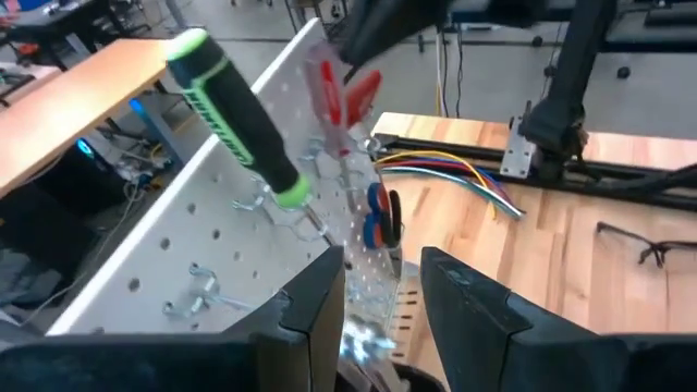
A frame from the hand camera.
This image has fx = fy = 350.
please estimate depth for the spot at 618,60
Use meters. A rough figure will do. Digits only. 2.14
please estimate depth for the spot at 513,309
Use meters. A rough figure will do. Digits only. 0.07
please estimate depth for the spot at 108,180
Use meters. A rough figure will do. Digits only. 2.30
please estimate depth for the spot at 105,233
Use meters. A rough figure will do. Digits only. 2.23
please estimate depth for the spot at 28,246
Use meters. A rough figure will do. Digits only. 1.83
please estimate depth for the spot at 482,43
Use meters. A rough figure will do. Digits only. 2.69
